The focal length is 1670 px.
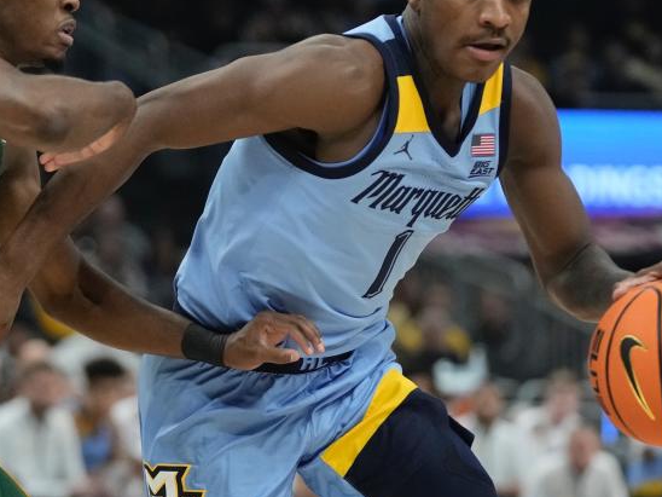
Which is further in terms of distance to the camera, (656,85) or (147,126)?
(656,85)

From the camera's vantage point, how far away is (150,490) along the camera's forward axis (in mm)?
4375

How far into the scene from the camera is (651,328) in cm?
411

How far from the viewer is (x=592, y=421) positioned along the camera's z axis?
11.1 meters

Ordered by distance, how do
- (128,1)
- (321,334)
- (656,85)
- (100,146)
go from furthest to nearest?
(656,85) → (128,1) → (321,334) → (100,146)

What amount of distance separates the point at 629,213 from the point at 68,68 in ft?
19.1

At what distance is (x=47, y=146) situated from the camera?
345 cm

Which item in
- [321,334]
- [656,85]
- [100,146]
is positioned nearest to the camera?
[100,146]

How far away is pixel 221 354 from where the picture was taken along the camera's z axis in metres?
4.23

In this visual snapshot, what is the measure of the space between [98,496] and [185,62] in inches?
251

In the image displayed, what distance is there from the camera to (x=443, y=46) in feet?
13.5

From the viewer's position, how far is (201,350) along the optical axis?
14.0ft

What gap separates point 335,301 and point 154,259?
26.5 ft

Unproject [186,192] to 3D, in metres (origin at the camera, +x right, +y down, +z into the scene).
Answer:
(-1.18, -0.45, 13.59)

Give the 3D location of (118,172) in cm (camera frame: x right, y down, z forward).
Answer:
(-51, -18, 400)

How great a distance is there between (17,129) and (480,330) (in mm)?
9592

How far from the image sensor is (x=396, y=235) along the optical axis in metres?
4.24

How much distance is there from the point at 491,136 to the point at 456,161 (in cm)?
16

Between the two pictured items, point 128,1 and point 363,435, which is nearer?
point 363,435

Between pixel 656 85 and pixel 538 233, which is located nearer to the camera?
pixel 538 233

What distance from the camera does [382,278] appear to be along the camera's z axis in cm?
433

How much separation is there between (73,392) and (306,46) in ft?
18.5

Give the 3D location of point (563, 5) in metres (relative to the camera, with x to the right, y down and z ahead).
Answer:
(2.65, -2.77, 19.18)
